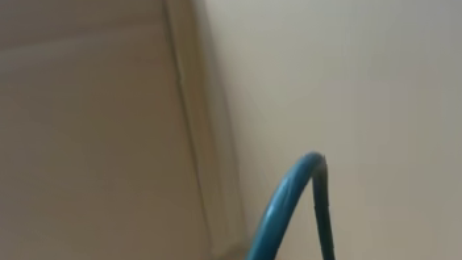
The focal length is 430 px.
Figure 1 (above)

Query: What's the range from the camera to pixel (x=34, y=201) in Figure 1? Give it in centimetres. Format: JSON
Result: {"answer_cm": 86.7}
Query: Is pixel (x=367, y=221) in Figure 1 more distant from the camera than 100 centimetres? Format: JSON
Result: {"answer": false}
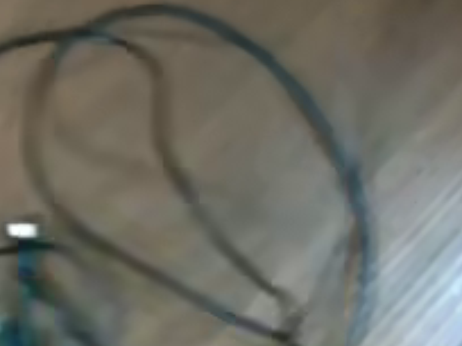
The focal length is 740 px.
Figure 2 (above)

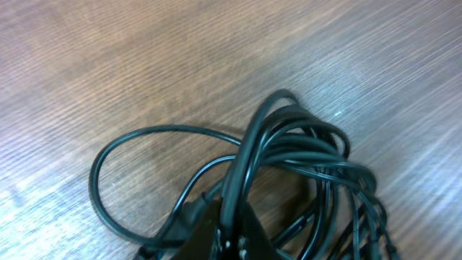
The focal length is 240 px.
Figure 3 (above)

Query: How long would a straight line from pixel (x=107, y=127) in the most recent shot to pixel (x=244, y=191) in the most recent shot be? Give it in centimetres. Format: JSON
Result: {"answer_cm": 9.6}
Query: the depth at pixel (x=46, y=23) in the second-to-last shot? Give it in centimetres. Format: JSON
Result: {"answer_cm": 33.2}
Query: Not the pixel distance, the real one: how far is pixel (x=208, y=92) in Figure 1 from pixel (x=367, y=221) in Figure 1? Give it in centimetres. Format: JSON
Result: {"answer_cm": 48.7}
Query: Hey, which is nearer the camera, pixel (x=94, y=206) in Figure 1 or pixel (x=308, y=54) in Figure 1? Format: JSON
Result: {"answer": "pixel (x=308, y=54) in Figure 1"}
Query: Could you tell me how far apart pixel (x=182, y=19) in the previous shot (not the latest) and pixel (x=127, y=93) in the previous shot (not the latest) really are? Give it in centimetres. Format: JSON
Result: {"answer_cm": 4.3}
